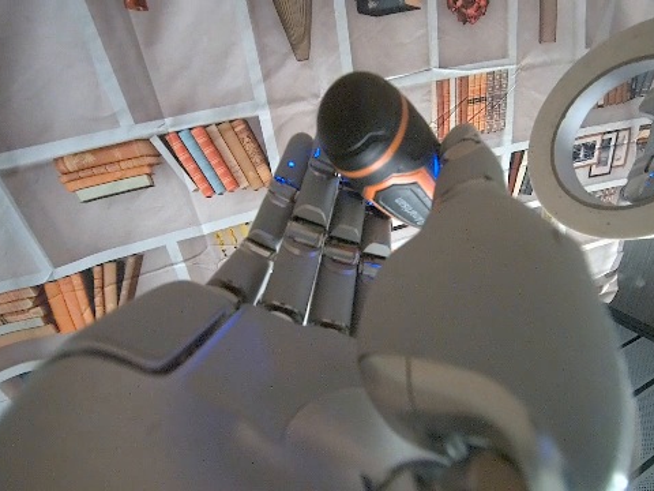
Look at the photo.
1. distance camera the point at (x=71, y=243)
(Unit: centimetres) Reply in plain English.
The point at (x=71, y=243) lies at roughly 49.2 centimetres from the camera.
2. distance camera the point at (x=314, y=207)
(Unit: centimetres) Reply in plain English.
The point at (x=314, y=207) lies at roughly 12.4 centimetres from the camera.
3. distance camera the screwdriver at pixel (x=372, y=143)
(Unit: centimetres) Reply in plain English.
The screwdriver at pixel (x=372, y=143) lies at roughly 10.7 centimetres from the camera.
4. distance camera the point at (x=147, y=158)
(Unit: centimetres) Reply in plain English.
The point at (x=147, y=158) lies at roughly 48.1 centimetres from the camera.
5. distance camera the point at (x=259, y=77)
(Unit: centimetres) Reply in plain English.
The point at (x=259, y=77) lies at roughly 48.2 centimetres from the camera.
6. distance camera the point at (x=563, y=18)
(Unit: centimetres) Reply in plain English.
The point at (x=563, y=18) lies at roughly 61.6 centimetres from the camera.
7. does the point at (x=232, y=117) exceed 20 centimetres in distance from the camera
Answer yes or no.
yes
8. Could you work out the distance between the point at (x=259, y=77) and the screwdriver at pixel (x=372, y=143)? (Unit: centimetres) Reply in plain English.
Measured point to point, the point at (x=259, y=77) and the screwdriver at pixel (x=372, y=143) are 44.4 centimetres apart.
